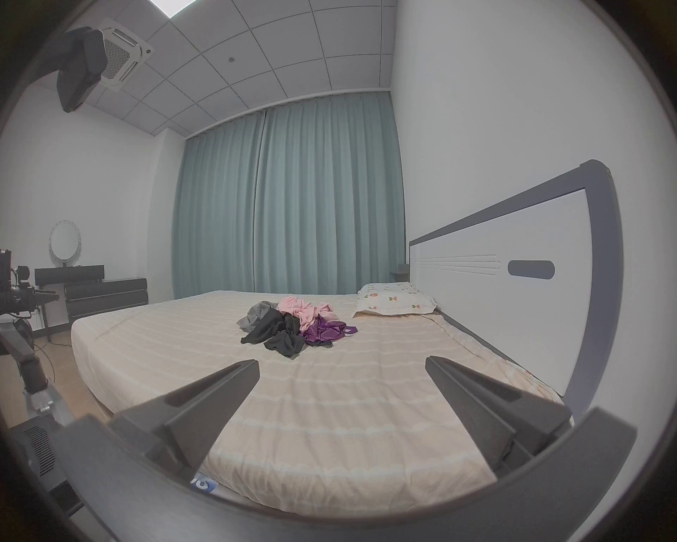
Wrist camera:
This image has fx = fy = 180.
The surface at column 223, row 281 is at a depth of 2111 millimeters.
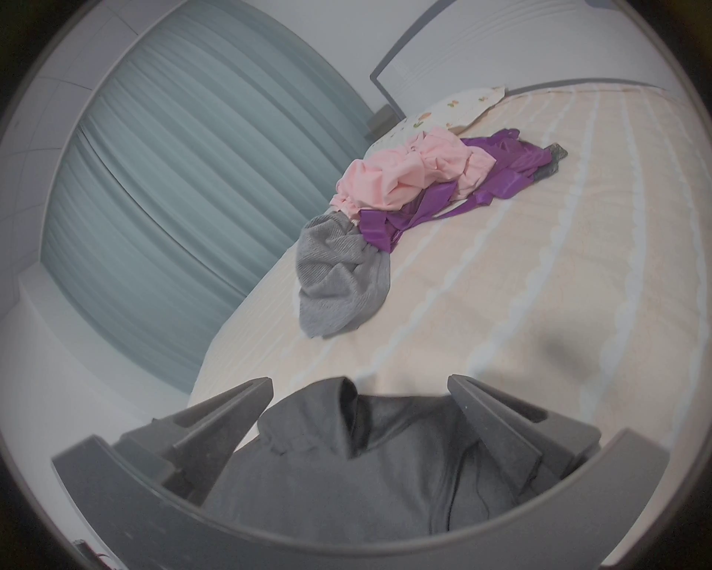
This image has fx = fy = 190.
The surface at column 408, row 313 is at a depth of 196 millimeters.
